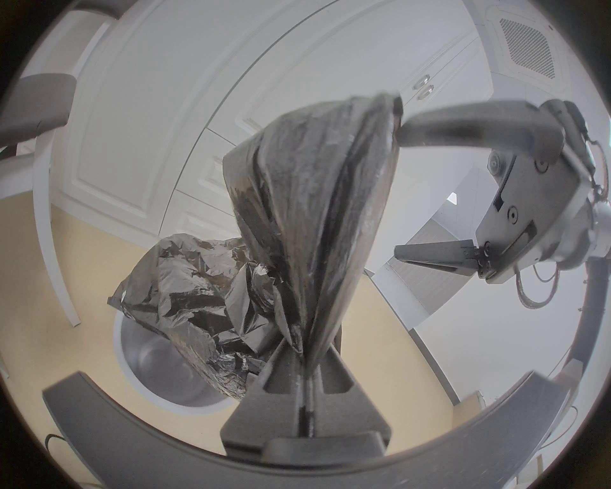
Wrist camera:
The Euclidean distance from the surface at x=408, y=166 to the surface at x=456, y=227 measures 550.9 centimeters.
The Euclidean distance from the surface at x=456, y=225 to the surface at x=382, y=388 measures 557.6 centimeters.
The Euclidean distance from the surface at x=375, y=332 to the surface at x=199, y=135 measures 153.2 centimeters.
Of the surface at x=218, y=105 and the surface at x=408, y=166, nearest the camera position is the surface at x=218, y=105.
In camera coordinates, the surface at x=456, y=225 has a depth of 397.6 centimeters.
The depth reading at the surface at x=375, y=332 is 117.1 centimeters.
